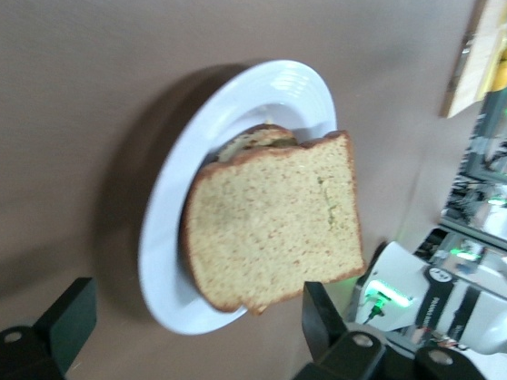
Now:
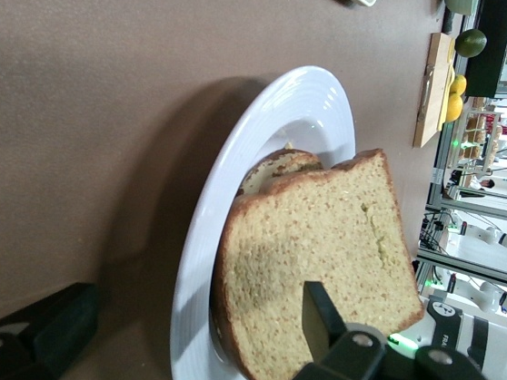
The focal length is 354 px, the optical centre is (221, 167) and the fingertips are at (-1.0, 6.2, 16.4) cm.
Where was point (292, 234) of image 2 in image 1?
[248, 197]
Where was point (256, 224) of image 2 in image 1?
[218, 187]
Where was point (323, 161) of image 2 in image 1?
[298, 137]
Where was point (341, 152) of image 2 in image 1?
[319, 129]
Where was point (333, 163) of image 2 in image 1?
[311, 138]
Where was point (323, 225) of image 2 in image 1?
[278, 192]
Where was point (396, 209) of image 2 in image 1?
[353, 183]
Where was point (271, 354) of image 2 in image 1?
[220, 282]
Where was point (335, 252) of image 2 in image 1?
[286, 214]
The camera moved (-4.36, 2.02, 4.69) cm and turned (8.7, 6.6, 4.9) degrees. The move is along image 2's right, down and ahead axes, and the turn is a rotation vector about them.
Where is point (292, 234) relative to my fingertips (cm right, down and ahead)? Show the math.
In image 1: (248, 197)
Lens distortion: small
Corrected for the turn = (248, 197) rotated by (-8.7, -6.6, -4.9) degrees = (212, 251)
Parallax in x = 212 - 292 = -80 px
Pixels from centre = 212 - 221 = -9 px
Depth = (focal length × move right - pixels from centre × move ahead) / parallax = (354 × (-4.36) - (-9) × 4.69) / (-80) = (-1543.44 - (-42.21)) / (-80) = -1501.23 / (-80) = 18.8 cm
Right of the camera = (x - centre x) × depth / focal length = (292 - 221) × 18.8 / 354 = 3.8 cm
Down from the camera = (y - centre y) × depth / focal length = (234 - 167) × 18.8 / 354 = 3.6 cm
From the fingertips = (right, down, depth) - fingertips = (3.8, 3.6, 18.8) - (-1.0, 6.2, 16.4) = (4.8, -2.6, 2.4) cm
Is that point where the fingertips would close? no
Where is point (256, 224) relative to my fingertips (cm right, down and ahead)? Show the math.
In image 1: (218, 187)
Lens distortion: small
Corrected for the turn = (218, 187) rotated by (-8.7, -6.6, -4.9) degrees = (181, 244)
Parallax in x = 181 - 256 = -75 px
Pixels from centre = 181 - 221 = -40 px
Depth = (focal length × move right - pixels from centre × move ahead) / parallax = (354 × (-4.36) - (-40) × 4.69) / (-75) = (-1543.44 - (-187.6)) / (-75) = -1355.84 / (-75) = 18.1 cm
Right of the camera = (x - centre x) × depth / focal length = (256 - 221) × 18.1 / 354 = 1.8 cm
Down from the camera = (y - centre y) × depth / focal length = (224 - 167) × 18.1 / 354 = 2.9 cm
From the fingertips = (right, down, depth) - fingertips = (1.8, 2.9, 18.1) - (-1.0, 6.2, 16.4) = (2.8, -3.3, 1.7) cm
Is that point where the fingertips would close? no
